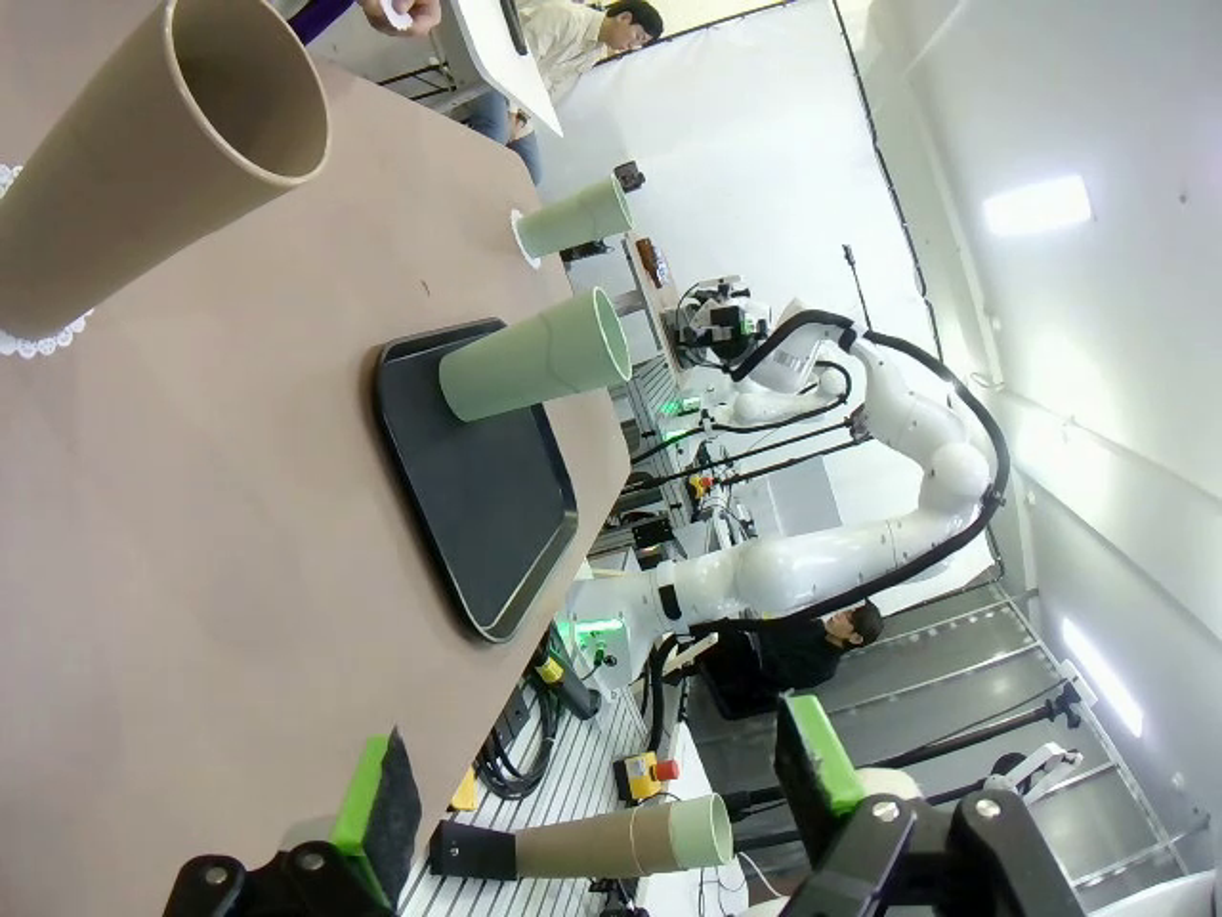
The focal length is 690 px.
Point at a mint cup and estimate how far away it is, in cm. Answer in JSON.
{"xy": [566, 352], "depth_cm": 54.6}
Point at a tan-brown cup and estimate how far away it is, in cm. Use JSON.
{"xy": [201, 123], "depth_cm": 15.0}
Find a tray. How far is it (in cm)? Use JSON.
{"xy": [485, 482], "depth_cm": 63.8}
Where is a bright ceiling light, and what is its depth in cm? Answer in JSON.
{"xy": [1045, 205], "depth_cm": 253.6}
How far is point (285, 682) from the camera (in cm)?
32.2
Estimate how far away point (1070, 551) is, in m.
3.110
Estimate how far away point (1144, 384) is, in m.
2.209
